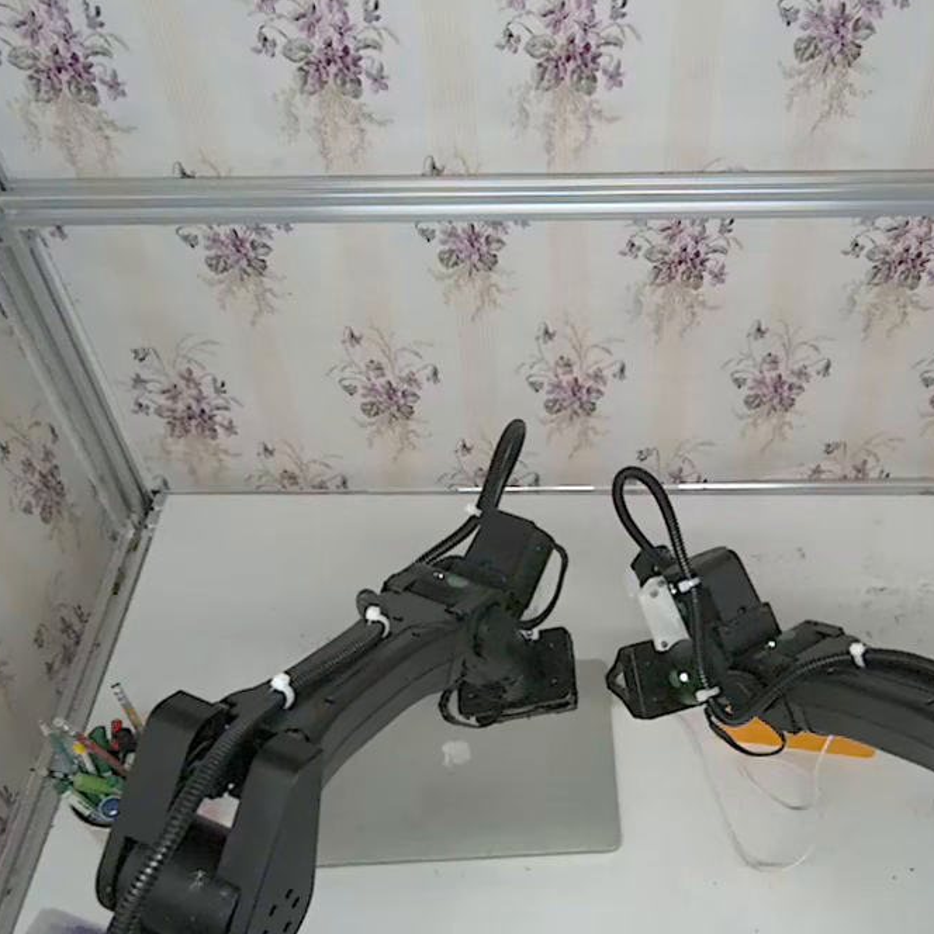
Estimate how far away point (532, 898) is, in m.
0.919
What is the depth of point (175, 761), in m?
0.514
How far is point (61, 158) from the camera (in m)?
0.936
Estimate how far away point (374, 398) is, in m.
1.163
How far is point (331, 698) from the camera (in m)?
0.564
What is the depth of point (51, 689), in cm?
108.4
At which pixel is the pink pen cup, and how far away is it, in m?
(87, 765), 0.854 m
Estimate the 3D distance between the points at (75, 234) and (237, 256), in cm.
15.0
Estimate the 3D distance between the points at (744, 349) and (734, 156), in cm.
21.9
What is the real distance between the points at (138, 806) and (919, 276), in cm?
90.3
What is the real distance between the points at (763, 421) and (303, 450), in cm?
54.3
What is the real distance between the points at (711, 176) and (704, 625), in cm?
46.9
